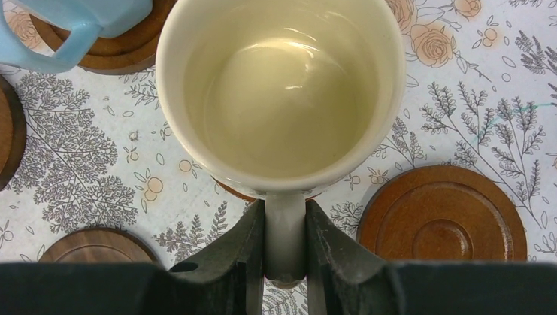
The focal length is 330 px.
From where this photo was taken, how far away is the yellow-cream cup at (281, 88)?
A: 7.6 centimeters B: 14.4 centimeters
B: 14.4 centimeters

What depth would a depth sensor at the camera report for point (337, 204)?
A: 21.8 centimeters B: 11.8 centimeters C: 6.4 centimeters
A: 21.8 centimeters

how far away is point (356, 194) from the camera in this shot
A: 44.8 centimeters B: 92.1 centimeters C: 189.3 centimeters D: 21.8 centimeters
D: 21.8 centimeters

